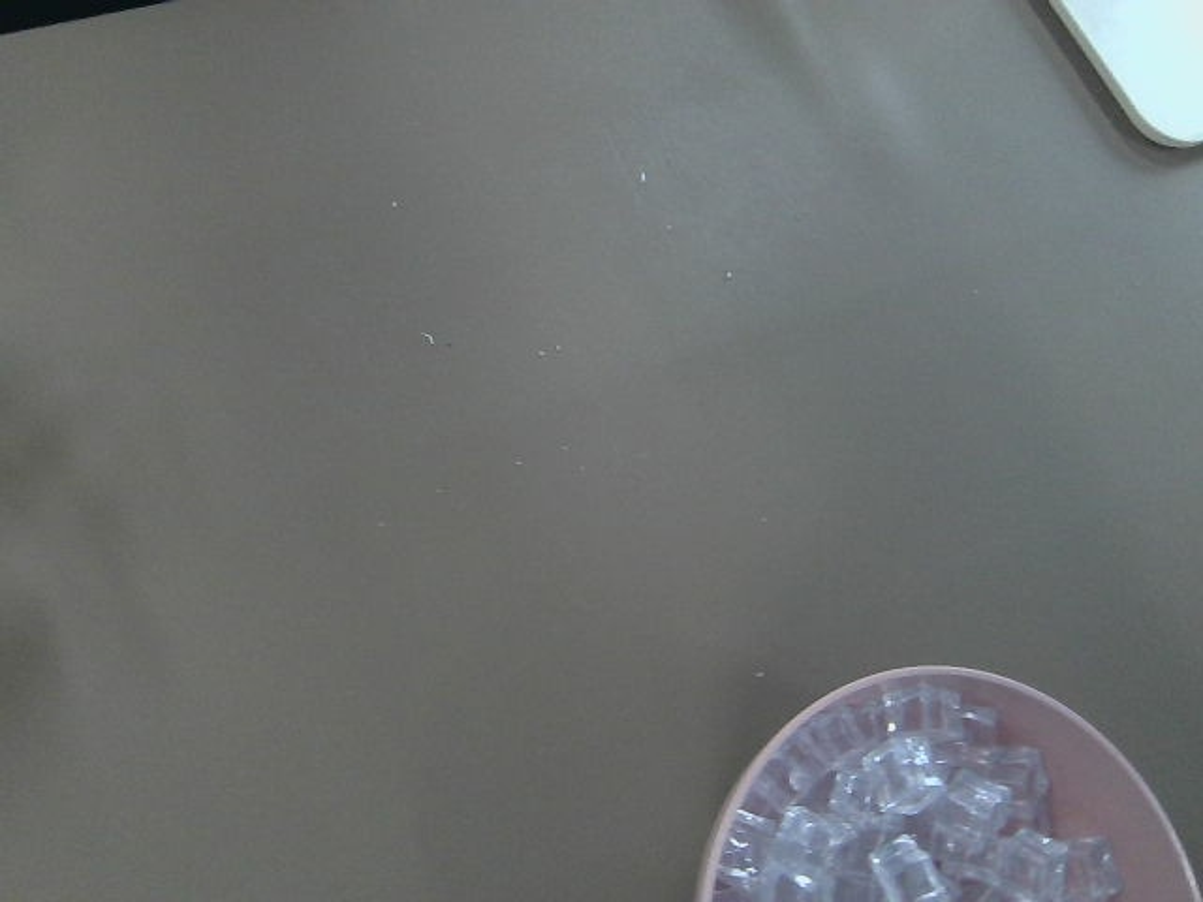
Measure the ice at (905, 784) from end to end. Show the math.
Physical size ~ 3.2 cm
Edge pixels: (890, 739), (915, 812)
Apparent size = sqrt((915 - 890)**2 + (812 - 739)**2) = 77 px
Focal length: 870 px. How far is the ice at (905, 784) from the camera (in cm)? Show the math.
Depth = focal length * physical size / apparent size = 870 * 3.2 / 77 = 36.2 cm
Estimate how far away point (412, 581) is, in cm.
42.3
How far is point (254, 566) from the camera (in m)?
0.415
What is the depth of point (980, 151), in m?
0.569
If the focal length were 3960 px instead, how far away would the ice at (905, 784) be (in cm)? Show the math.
Depth = focal length * physical size / apparent size = 3960 * 3.2 / 77 = 164.6 cm
